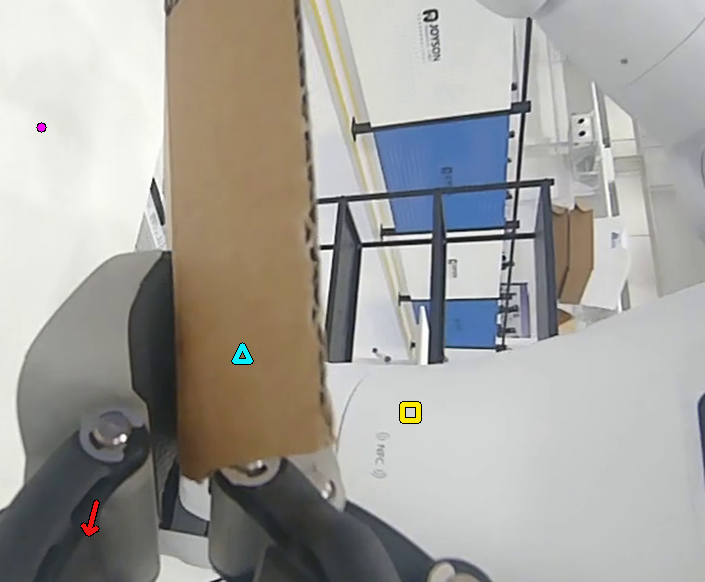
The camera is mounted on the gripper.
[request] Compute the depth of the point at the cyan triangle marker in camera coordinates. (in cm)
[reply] 9.0
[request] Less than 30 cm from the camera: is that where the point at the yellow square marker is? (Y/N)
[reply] N
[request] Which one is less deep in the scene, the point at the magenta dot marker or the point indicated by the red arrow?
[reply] point indicated by the red arrow
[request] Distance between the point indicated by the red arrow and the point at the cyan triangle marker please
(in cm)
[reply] 3.5
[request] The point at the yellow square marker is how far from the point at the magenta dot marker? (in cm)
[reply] 36.1
